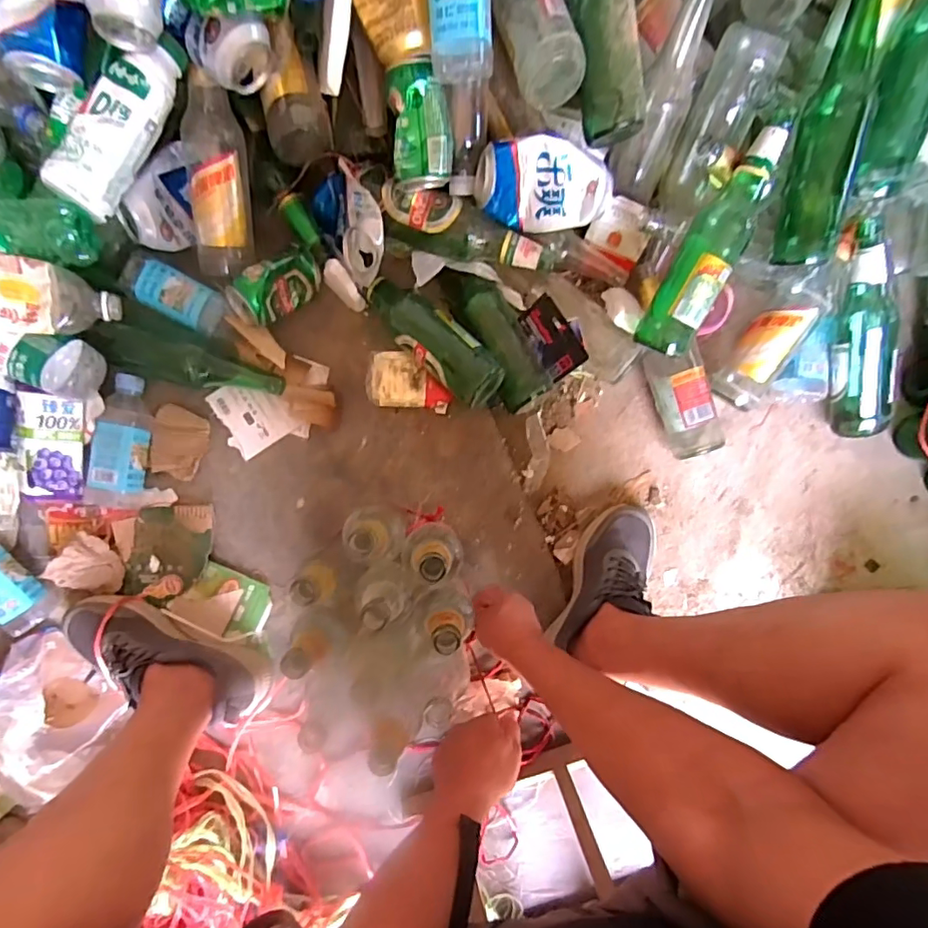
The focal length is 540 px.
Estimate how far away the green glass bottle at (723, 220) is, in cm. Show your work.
Edge pixels: (786, 114), (659, 354)
Real size ~ 31.4 cm
Apparent size = sqrt((786 - 659)**2 + (354 - 114)**2) = 272 px
Depth = focal length * real size / apparent size = 540 * 31.4 / 272 = 62.3 cm
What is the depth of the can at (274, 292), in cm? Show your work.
Edge pixels: (238, 309), (316, 262)
Real size ~ 11.3 cm
Apparent size = sqrt((316 - 238)**2 + (309 - 262)**2) = 91 px
Depth = focal length * real size / apparent size = 540 * 11.3 / 91 = 67.1 cm
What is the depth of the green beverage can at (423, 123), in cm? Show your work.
Edge pixels: (416, 59), (427, 188)
Real size ~ 14.4 cm
Apparent size = sqrt((427 - 416)**2 + (188 - 59)**2) = 129 px
Depth = focal length * real size / apparent size = 540 * 14.4 / 129 = 60.3 cm
